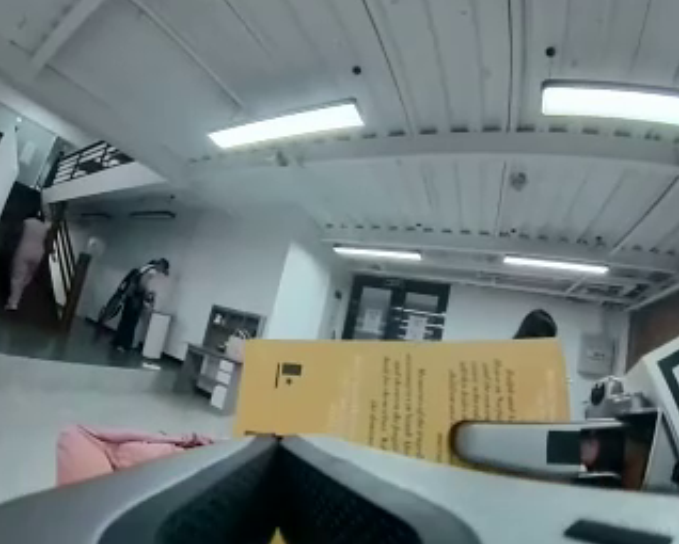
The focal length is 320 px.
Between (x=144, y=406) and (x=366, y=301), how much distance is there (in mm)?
3910

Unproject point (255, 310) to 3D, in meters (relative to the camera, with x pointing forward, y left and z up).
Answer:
(4.019, 1.080, -0.499)

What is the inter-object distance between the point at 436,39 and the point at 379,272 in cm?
421.6

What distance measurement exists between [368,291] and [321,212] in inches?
75.13

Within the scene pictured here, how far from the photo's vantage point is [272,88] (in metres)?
2.216

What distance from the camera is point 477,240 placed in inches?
163.86

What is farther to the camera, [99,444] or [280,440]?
[99,444]

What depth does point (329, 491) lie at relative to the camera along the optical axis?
79 millimetres

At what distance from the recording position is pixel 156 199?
4.739 metres

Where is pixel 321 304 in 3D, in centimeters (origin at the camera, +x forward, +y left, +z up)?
(505.5, 27.9, -50.5)

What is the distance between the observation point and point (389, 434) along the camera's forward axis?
20.2cm

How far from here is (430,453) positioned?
191 millimetres

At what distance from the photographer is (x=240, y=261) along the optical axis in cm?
428.1

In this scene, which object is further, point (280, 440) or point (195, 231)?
point (195, 231)

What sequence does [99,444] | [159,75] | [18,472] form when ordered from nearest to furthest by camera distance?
[99,444], [18,472], [159,75]

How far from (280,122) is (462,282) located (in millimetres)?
4282

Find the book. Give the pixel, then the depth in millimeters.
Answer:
(404, 391), 213 millimeters

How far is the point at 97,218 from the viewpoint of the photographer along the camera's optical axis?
4.811 m
